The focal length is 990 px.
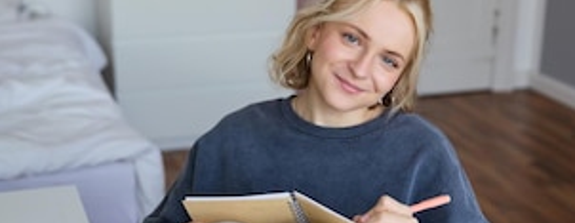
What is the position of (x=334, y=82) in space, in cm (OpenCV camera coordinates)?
(7, -4, 146)

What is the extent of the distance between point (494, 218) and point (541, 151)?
27.9 inches

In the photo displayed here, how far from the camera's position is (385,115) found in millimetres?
1513

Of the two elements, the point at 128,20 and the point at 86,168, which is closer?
the point at 86,168

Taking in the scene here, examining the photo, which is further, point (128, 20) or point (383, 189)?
point (128, 20)

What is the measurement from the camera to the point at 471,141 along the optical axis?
3755mm

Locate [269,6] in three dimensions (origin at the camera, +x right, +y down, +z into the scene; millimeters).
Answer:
(-65, -373, 3556)

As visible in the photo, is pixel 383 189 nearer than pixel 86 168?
Yes

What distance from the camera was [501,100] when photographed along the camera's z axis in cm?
431

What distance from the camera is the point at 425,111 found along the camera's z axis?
13.6 feet

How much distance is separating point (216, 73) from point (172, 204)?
6.81 ft

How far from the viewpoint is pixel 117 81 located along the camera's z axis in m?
3.48

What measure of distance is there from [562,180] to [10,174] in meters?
1.94

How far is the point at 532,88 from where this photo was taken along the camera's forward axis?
4450 mm

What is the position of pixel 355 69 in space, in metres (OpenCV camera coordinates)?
(0.10, -0.06, 1.44)

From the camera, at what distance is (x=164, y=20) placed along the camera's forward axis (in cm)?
345

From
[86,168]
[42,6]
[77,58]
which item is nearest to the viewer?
[86,168]

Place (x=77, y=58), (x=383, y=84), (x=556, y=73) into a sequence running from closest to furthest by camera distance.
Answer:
(x=383, y=84)
(x=77, y=58)
(x=556, y=73)

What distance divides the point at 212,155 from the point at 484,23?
3.02 metres

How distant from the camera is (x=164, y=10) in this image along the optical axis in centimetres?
343

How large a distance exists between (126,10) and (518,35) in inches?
73.6

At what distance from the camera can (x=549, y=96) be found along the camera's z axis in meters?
4.32

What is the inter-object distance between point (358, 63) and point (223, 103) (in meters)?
2.18
